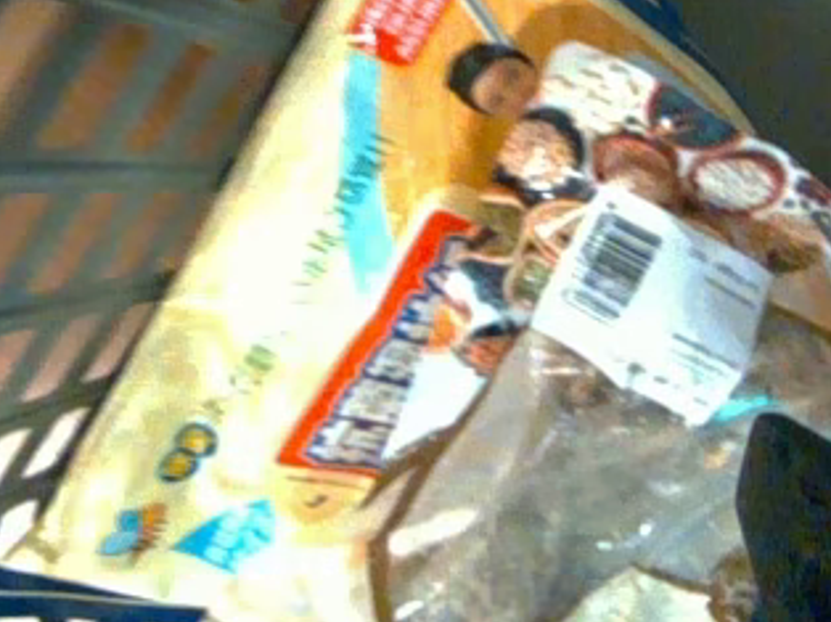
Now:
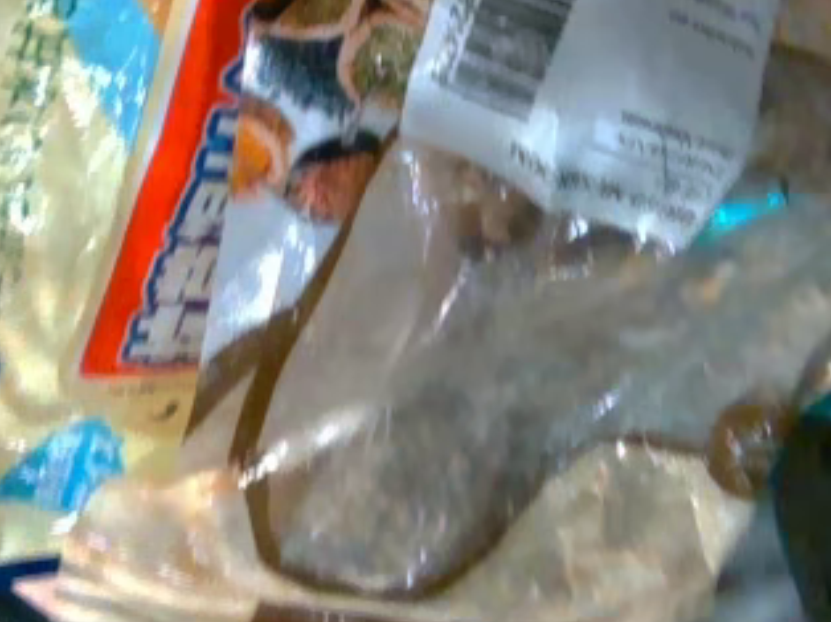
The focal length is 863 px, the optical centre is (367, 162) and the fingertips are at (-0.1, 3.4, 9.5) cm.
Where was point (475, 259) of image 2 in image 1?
[568, 413]
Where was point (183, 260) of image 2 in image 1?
[363, 389]
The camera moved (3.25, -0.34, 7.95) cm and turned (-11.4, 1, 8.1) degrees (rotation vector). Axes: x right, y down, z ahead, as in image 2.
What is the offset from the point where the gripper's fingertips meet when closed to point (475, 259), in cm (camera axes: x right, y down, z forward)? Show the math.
In image 1: (568, 413)
Lens distortion: small
Corrected for the turn = (568, 413) rotated by (11.4, -1, -8.1) degrees = (566, 206)
Parallax in x = 566 − 475 = 91 px
Pixels from centre = 566 − 367 = 199 px
Depth = (focal length × move right − pixels from centre × move ahead) ÷ parallax = (863 × 3.25 − 199 × 7.95) ÷ 91 = (2804.75 − 1582.05) ÷ 91 = 1222.7 ÷ 91 = 13.4 cm
Right of the camera = (x − centre x) × depth ÷ focal length = (475 − 367) × 13.4 ÷ 863 = 1.7 cm
Down from the camera = (y − centre y) × depth ÷ focal length = (259 − 162) × 13.4 ÷ 863 = 1.5 cm
From the fingertips = (right, down, depth) − fingertips = (1.7, 1.5, 13.4) − (-0.1, 3.4, 9.5) = (1.8, -1.9, 3.9) cm
Between the fingers? no
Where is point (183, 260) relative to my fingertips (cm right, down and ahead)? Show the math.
In image 1: (363, 389)
Lens distortion: small
Corrected for the turn = (363, 389) rotated by (11.4, -1, -8.1) degrees = (367, 212)
Parallax in x = 367 − 183 = 184 px
Pixels from centre = 367 − 367 = 0 px
Depth = (focal length × move right − pixels from centre × move ahead) ÷ parallax = (863 × 3.25 − 0 × 7.95) ÷ 184 = (2804.75 − 0) ÷ 184 = 2804.75 ÷ 184 = 15.2 cm
Right of the camera = (x − centre x) × depth ÷ focal length = (183 − 367) × 15.2 ÷ 863 = -3.2 cm
Down from the camera = (y − centre y) × depth ÷ focal length = (260 − 162) × 15.2 ÷ 863 = 1.7 cm
From the fingertips = (right, down, depth) − fingertips = (-3.2, 1.7, 15.2) − (-0.1, 3.4, 9.5) = (-3.1, -1.7, 5.7) cm
Between the fingers? no
